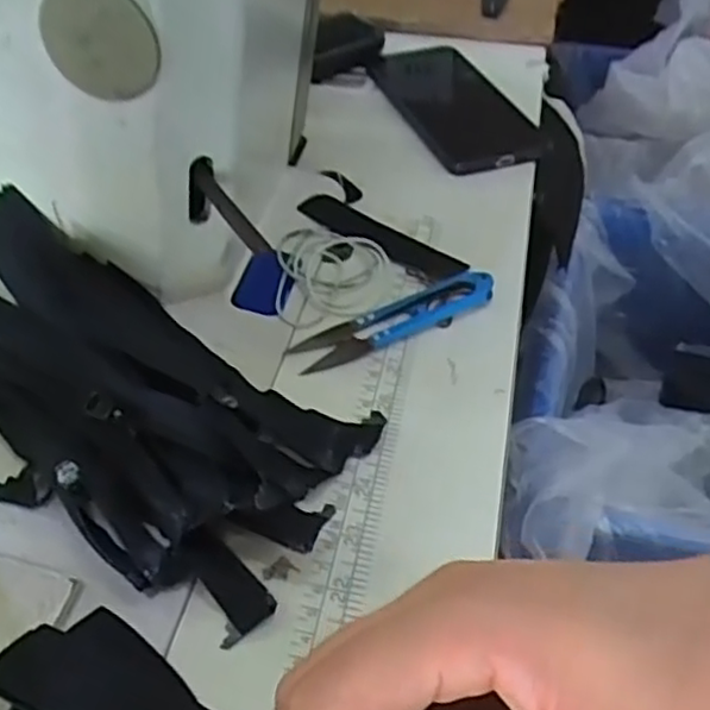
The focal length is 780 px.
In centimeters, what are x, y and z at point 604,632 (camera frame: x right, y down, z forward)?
(5.4, 6.0, 16.6)

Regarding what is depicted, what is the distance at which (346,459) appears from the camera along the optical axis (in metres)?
0.343

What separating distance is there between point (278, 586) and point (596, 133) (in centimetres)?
85.0

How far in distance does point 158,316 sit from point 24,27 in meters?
0.135

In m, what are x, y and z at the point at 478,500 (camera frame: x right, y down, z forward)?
(0.053, 0.062, 0.333)

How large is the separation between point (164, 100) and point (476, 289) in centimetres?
18.7

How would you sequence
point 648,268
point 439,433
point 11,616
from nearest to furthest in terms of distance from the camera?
1. point 11,616
2. point 439,433
3. point 648,268

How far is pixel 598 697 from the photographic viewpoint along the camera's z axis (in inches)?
6.35

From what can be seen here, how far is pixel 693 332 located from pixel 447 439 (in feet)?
1.999

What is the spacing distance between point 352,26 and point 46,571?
0.479 meters

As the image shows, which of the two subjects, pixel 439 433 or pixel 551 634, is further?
pixel 439 433

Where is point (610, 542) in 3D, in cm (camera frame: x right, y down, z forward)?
(17.3, 12.7, 52.3)

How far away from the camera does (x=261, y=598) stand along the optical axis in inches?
11.41

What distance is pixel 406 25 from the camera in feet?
2.203

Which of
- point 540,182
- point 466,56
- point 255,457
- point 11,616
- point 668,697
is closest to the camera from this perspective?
point 668,697

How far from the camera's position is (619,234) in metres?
0.812

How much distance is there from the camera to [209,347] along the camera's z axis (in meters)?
0.387

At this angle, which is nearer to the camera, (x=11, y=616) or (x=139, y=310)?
(x=11, y=616)

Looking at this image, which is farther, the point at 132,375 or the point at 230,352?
the point at 230,352

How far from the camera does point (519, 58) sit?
614 millimetres

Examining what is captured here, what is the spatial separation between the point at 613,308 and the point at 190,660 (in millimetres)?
702

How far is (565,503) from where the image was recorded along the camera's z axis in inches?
19.85

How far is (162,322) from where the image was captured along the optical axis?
1.235 feet
